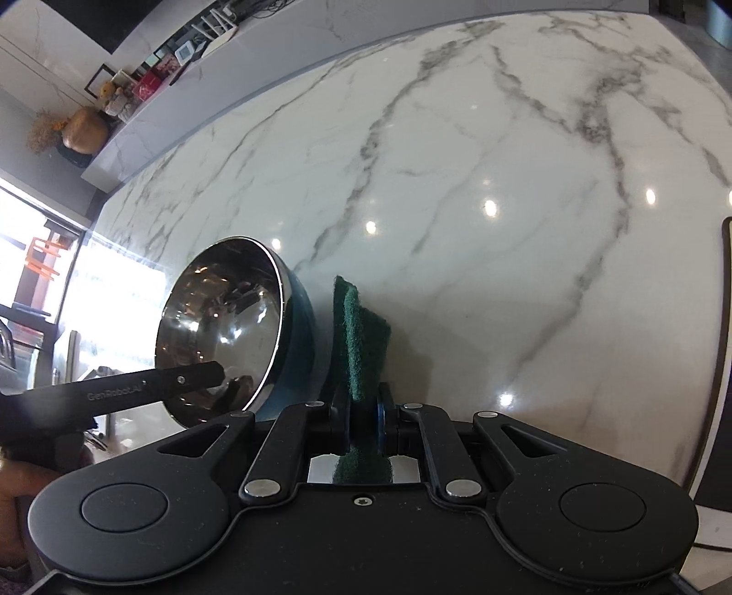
**Could you work out the distance between the spot at [238, 200] and the spot at [451, 207], in inches? A rough figure will do.**
Approx. 10 inches.

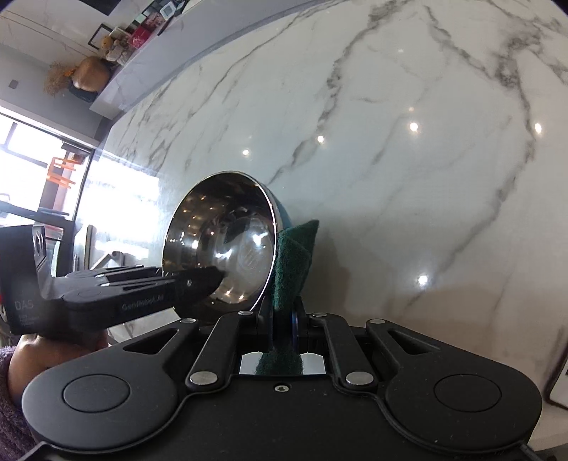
**Could you work out the distance between the spot at [125, 45] and the spot at [202, 203], in inches? A rough figure will do.**
Approx. 87 inches.

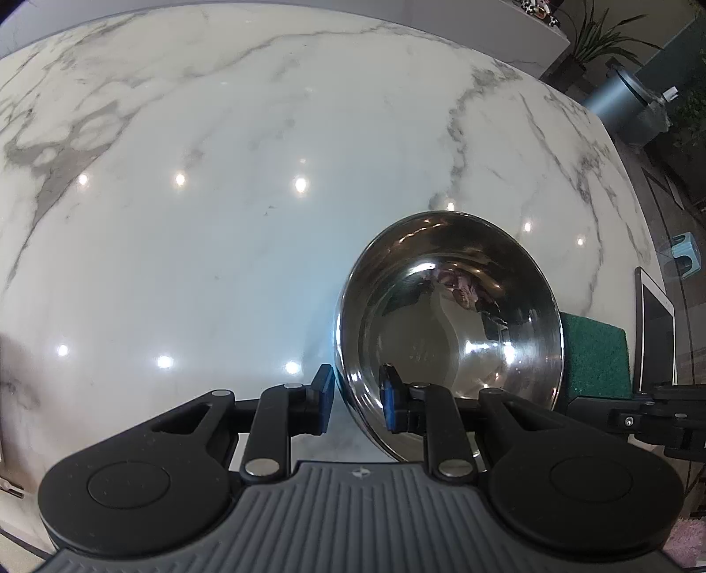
**Could you work out the distance between the spot at [516, 356] and the spot at [543, 439], in inches? A rough figure will do.**
Approx. 5 inches.

